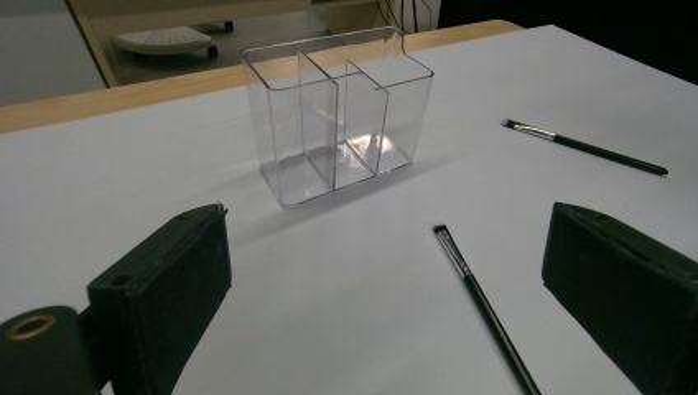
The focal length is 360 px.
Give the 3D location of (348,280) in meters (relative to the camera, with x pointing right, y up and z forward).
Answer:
(-0.001, -0.055, 0.235)

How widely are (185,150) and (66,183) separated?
0.093 meters

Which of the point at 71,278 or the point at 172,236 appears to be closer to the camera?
the point at 172,236

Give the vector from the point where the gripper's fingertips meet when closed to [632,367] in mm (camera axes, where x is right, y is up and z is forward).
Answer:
(45, -26, -45)

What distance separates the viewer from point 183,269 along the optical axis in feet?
0.239

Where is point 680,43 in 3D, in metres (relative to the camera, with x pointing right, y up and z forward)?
(0.941, 0.437, 1.011)

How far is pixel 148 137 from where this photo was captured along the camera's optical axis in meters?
0.332

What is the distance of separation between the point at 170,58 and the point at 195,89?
1.544 m

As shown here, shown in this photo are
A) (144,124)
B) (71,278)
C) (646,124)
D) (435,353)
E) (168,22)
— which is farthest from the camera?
(168,22)

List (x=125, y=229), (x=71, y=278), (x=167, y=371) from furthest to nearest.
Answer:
1. (x=125, y=229)
2. (x=71, y=278)
3. (x=167, y=371)

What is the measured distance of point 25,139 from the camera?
0.321m

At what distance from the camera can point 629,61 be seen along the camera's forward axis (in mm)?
519

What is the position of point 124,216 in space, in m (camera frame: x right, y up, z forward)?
(-0.167, -0.014, 0.263)

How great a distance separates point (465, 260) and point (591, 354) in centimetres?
8.9

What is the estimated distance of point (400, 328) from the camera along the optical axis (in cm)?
21.4

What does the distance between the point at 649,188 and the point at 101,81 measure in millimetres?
1470

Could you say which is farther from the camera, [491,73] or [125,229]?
[491,73]

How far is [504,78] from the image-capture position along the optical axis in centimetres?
45.8

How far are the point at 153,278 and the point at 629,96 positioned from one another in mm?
557

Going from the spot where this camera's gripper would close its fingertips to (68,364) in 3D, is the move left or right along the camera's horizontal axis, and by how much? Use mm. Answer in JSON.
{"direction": "left", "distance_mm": 49}

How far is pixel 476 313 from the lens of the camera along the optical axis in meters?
0.223

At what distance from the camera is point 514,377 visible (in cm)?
19.6

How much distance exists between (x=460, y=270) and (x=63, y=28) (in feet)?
4.466

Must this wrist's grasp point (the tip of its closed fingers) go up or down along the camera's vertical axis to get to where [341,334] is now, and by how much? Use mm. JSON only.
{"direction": "down", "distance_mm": 73}

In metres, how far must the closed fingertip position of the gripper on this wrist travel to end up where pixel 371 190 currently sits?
0.184

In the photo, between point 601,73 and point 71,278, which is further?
point 601,73

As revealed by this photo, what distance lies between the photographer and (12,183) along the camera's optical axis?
11.09 inches
